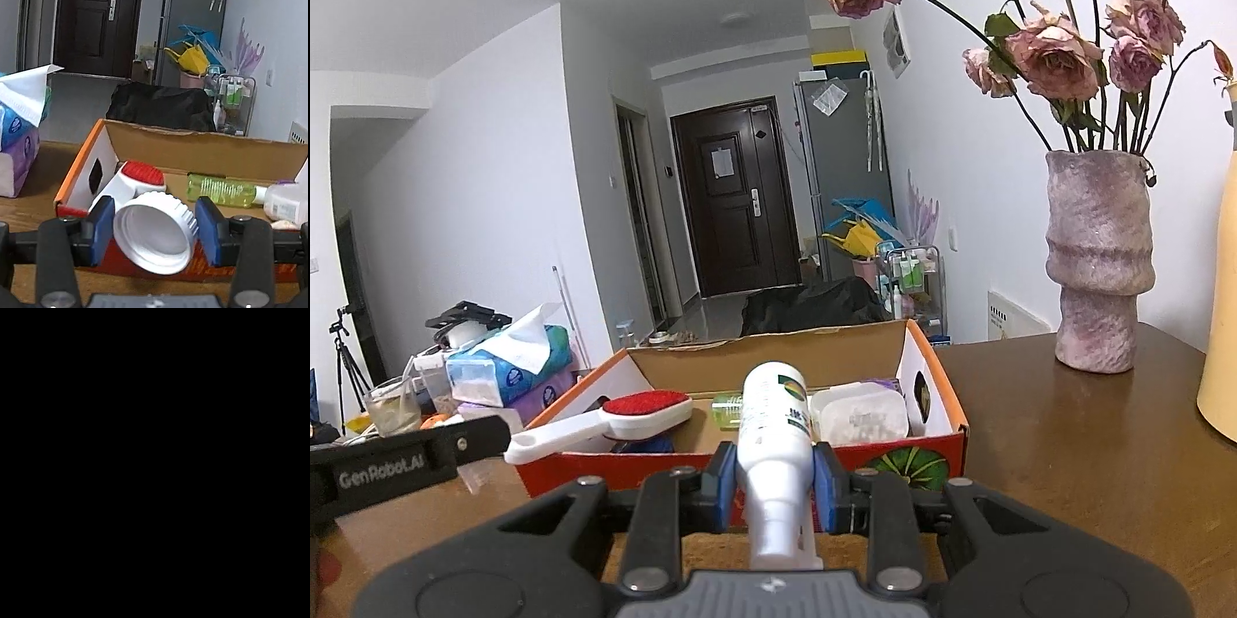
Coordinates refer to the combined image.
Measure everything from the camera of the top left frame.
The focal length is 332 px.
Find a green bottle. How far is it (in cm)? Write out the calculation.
Location: (220, 189)
Endpoints: (225, 206), (229, 178)
Size in the image = √((229 - 225)² + (206 - 178)²) = 28 px
Physical size ≈ 3.6 cm
Depth = focal length × physical size / size in the image = 332 × 3.6 / 28 = 42.7 cm
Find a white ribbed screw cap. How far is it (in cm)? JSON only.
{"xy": [156, 233], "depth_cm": 15.3}
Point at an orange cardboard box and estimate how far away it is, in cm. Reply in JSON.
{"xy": [211, 144], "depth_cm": 48.7}
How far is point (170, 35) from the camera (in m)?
2.957
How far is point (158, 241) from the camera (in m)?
0.154
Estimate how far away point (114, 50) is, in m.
4.735
